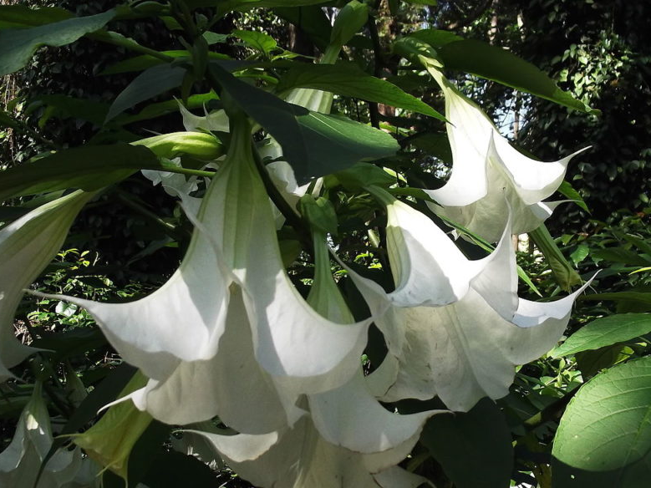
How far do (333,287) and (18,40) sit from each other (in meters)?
0.24

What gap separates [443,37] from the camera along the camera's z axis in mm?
722

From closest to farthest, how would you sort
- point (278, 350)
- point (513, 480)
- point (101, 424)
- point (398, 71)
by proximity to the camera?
point (278, 350), point (101, 424), point (398, 71), point (513, 480)

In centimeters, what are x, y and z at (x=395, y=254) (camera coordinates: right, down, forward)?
(5, 1, 52)

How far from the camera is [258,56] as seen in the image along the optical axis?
0.83 meters

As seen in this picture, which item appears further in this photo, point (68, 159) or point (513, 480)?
point (513, 480)

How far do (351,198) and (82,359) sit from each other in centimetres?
160

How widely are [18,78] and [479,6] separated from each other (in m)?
5.48

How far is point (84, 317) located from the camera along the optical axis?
9.10 ft

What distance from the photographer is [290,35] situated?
659cm

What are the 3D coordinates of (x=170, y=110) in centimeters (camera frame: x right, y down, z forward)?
(-16, -14, 70)

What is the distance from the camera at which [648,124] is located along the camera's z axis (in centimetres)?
540

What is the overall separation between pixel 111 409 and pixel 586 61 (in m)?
5.78

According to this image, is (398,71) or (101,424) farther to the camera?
(398,71)

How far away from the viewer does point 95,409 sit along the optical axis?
59 cm

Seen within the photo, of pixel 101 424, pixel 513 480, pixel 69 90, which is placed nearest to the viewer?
pixel 101 424

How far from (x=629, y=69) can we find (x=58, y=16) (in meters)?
5.67

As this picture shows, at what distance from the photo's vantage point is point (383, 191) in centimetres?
55

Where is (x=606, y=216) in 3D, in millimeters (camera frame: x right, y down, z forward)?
(2200, -218, 5403)

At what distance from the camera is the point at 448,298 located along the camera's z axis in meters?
0.45

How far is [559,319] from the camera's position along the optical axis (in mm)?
465

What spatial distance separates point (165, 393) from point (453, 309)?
0.76 ft
